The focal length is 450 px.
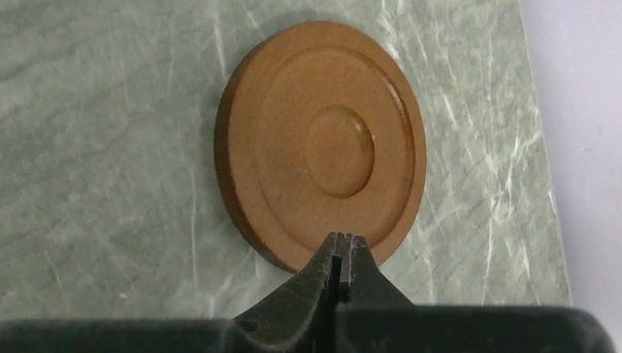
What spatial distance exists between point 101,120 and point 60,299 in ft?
0.18

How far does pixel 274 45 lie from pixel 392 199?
8.9cm

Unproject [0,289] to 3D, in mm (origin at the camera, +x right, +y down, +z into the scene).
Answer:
(-84, 31, 132)

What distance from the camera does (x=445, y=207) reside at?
25.4cm

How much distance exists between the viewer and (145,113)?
0.513ft

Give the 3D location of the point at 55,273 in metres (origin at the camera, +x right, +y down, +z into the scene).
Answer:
(-0.074, 0.028, 0.139)

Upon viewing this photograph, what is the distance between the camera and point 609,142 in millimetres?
346

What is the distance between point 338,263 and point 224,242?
0.07 meters

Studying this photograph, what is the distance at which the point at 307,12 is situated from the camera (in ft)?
0.65

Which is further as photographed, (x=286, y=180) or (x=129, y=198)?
(x=286, y=180)

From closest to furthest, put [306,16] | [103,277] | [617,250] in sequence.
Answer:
[103,277]
[306,16]
[617,250]

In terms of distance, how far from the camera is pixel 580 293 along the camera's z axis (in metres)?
0.41

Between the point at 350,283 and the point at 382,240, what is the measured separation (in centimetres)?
11.4

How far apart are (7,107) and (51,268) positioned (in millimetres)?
47

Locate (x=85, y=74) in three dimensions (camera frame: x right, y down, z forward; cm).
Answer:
(-6.8, -3.1, 14.6)

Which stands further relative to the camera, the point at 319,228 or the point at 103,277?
the point at 319,228

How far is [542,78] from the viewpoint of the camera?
1.215 ft

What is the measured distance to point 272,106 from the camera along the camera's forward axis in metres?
0.17

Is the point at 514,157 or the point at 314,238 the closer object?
the point at 314,238

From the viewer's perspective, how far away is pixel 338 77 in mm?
196

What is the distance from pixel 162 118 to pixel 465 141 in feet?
0.60

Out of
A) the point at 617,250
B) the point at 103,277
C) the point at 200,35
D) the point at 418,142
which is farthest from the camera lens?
the point at 617,250

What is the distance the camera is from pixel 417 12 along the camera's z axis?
24.4 cm
